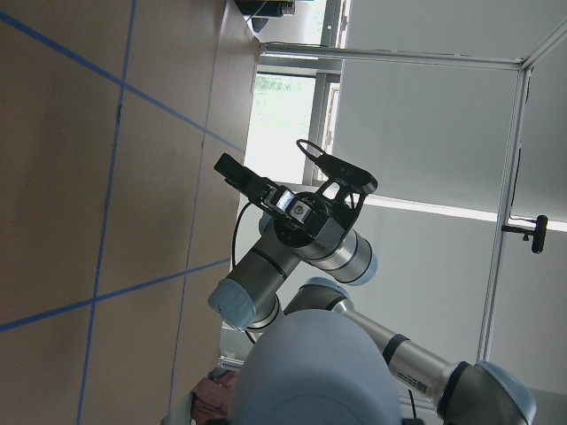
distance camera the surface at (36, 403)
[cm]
65.0 cm
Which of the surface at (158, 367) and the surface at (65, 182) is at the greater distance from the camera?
the surface at (158, 367)
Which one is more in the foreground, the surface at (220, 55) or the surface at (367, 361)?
the surface at (367, 361)
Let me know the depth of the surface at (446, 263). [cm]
237.9 cm
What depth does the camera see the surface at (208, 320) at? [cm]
138.4 cm
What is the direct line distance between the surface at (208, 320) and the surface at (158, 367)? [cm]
33.3 cm
